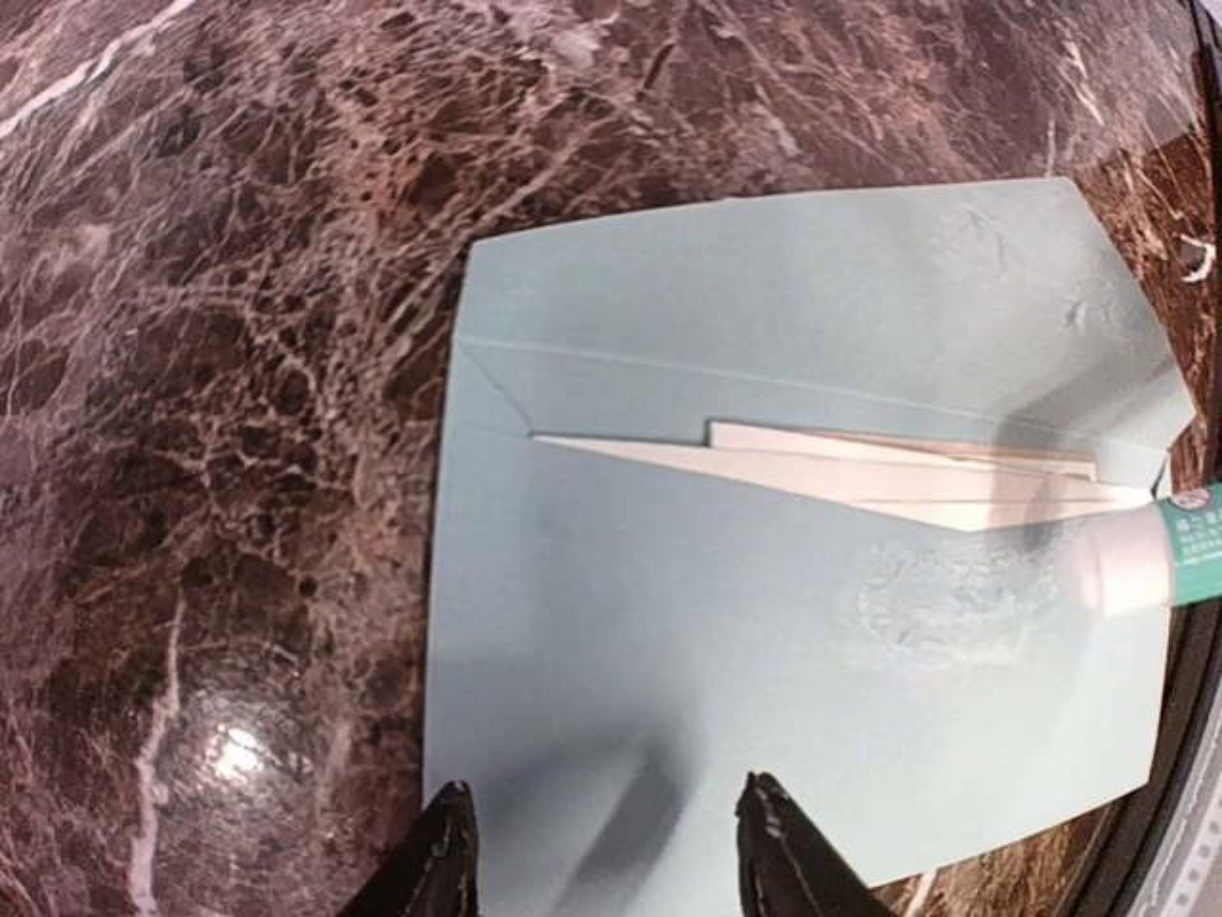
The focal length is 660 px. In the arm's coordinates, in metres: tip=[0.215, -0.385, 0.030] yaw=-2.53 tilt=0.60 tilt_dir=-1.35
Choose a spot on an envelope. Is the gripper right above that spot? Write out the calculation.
Envelope: at (652, 635)
Where the gripper would land: (588, 778)
Gap right in the image ≈ 0.012 m
Gap up in the image ≈ 0.026 m
Image right, in the arm's axes = (cos(yaw), sin(yaw)) = (cos(-2.53), sin(-2.53)) = (-0.819, -0.574)
Image up, in the arm's axes = (-sin(yaw), cos(yaw)) = (0.574, -0.819)
Move = gap right · image right + gap up · image up = 0.012 · (-0.819, -0.574) + 0.026 · (0.574, -0.819) = (0.005, -0.028) m
Goal = tip + move = (0.215, -0.385) + (0.005, -0.028) = (0.220, -0.413) m
Distance to move = √(0.005² + (-0.028)²) = 0.028 m
Lined up (within 0.02 m)? 0.028 ≥ 0.02, so no
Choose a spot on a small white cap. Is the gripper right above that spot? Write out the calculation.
Small white cap: at (1121, 562)
Where the gripper would land: (588, 778)
Gap right in the image ≈ 0.101 m
Gap up in the image ≈ 0.032 m
Image right, in the arm's axes = (cos(yaw), sin(yaw)) = (cos(-2.53), sin(-2.53)) = (-0.819, -0.574)
Image up, in the arm's axes = (-sin(yaw), cos(yaw)) = (0.574, -0.819)
Move = gap right · image right + gap up · image up = 0.101 · (-0.819, -0.574) + 0.032 · (0.574, -0.819) = (-0.064, -0.084) m
Goal = tip + move = (0.215, -0.385) + (-0.064, -0.084) = (0.151, -0.469) m
Distance to move = √((-0.064)² + (-0.084)²) = 0.106 m
Lined up (within 0.02 m)? 0.106 ≥ 0.02, so no
